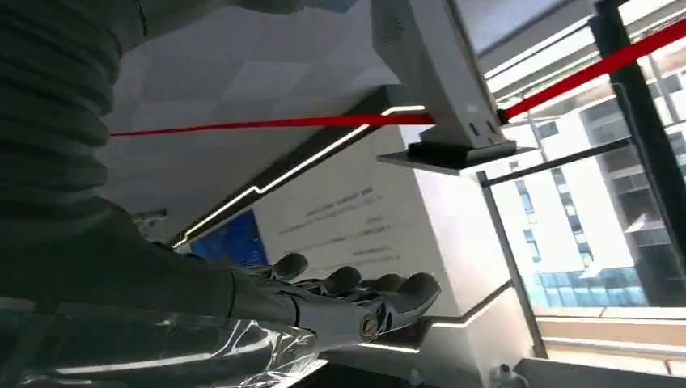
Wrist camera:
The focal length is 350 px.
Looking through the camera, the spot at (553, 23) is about 9.8 ft away.
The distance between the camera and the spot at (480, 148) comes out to 3.5 ft.
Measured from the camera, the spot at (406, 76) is 3.9 ft away.
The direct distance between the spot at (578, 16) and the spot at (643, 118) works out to 3.2 ft.
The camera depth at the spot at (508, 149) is 3.8 ft.
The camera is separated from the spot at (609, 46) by 9.3 ft.
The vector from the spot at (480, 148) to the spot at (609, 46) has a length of 8.9 ft.
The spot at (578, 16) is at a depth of 9.4 ft.
